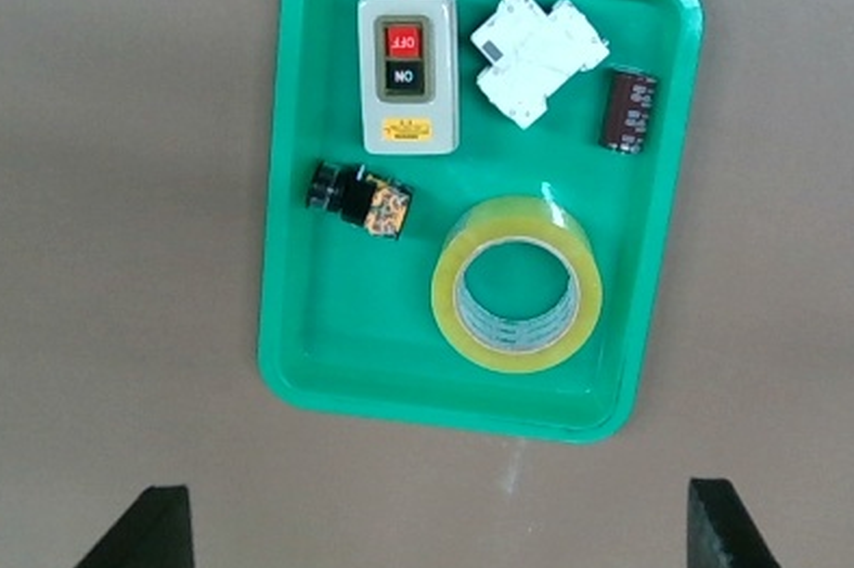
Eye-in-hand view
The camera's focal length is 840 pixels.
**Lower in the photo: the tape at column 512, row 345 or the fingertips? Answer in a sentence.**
The fingertips are lower in the photo.

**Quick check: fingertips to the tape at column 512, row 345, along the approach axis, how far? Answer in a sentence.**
To be level with the tape at column 512, row 345, the gripper must still advance 15.6 inches.

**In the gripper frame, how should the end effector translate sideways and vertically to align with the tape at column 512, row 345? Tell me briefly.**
Move 0.8 inches to the right and 3.3 inches down.

